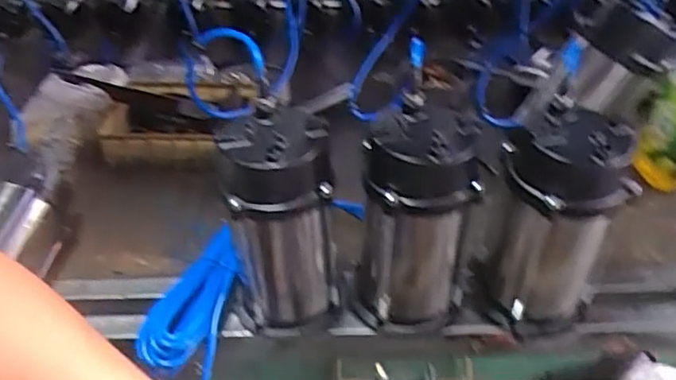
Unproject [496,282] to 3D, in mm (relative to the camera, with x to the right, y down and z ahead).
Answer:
(198, 115, 752)

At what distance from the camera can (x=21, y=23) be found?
1.27 metres

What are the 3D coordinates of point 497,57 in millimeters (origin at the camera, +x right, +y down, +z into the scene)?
(300, -249, 1136)

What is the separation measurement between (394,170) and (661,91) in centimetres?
48.6

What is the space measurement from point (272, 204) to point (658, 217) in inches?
23.97

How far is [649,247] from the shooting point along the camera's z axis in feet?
2.82

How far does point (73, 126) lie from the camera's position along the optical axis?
99.9 centimetres

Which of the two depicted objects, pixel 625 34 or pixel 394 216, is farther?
pixel 625 34

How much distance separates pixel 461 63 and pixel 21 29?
91.4 centimetres

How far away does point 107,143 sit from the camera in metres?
0.95

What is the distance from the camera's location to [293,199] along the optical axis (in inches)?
23.64

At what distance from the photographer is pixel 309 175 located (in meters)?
0.59

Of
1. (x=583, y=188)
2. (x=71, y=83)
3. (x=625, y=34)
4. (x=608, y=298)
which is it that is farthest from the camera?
(x=71, y=83)

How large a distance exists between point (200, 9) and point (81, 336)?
1.08 meters

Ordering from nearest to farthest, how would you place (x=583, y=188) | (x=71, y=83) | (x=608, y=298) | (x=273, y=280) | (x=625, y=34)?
(x=583, y=188), (x=273, y=280), (x=608, y=298), (x=625, y=34), (x=71, y=83)

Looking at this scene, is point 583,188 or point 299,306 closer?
point 583,188

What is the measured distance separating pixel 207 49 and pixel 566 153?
81.4cm

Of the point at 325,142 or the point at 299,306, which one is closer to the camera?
the point at 325,142

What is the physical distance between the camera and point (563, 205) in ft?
1.96

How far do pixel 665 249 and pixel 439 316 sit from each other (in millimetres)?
369

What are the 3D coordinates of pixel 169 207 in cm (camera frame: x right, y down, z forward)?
(-26.9, 2.8, 96.0)

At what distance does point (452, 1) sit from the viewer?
1346mm

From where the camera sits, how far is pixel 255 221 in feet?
2.01
